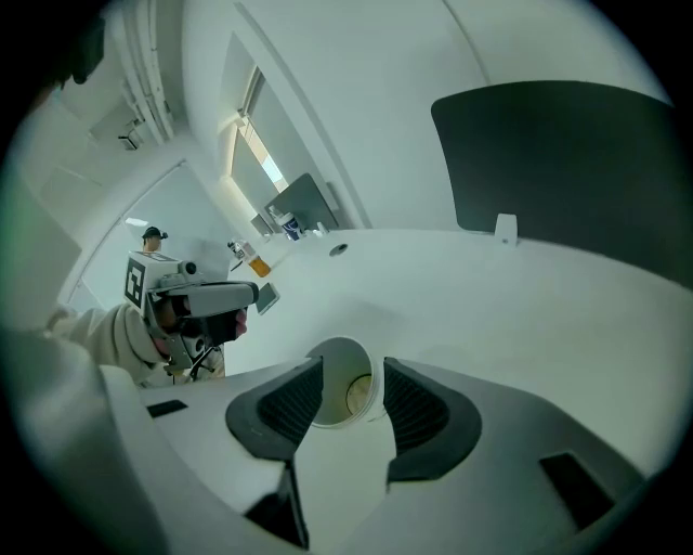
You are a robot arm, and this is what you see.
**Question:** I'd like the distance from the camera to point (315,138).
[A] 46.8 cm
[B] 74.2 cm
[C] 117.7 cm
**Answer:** A

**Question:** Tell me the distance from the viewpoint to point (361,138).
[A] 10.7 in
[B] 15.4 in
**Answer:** B

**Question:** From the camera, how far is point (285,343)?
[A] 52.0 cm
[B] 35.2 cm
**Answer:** B

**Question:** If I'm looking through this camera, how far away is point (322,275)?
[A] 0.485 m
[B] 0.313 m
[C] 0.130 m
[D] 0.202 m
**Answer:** A

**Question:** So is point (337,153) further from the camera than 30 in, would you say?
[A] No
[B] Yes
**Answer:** A

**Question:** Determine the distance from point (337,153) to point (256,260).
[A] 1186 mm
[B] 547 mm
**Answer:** B

